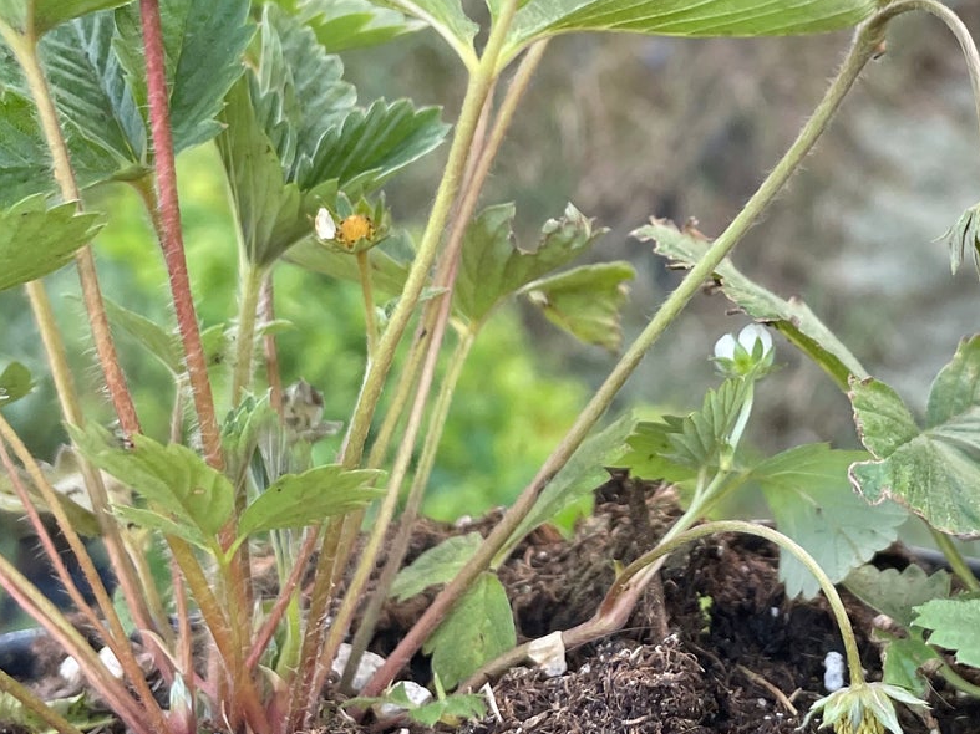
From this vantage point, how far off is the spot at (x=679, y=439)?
237 mm
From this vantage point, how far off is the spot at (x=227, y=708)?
226 mm
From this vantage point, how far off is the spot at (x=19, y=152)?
225 mm
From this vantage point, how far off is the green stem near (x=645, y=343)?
225 mm
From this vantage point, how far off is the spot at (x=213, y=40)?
224 mm
